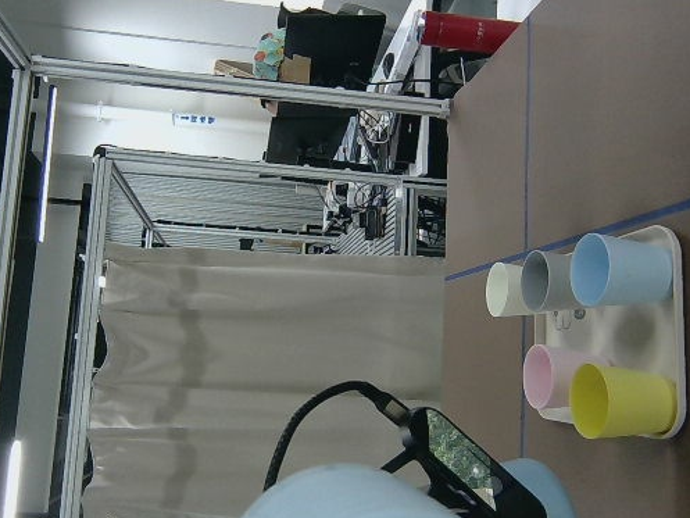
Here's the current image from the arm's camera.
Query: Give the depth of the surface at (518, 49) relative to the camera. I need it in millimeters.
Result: 1114mm.
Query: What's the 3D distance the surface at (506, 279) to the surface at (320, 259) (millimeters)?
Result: 1111mm.
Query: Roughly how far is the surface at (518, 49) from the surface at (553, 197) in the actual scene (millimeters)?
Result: 315mm.
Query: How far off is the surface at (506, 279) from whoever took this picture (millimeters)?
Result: 911mm.
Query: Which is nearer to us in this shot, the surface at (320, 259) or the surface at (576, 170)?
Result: The surface at (576, 170).
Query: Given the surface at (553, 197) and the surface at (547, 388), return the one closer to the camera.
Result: The surface at (547, 388).
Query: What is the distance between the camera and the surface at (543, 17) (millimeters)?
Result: 1026mm.
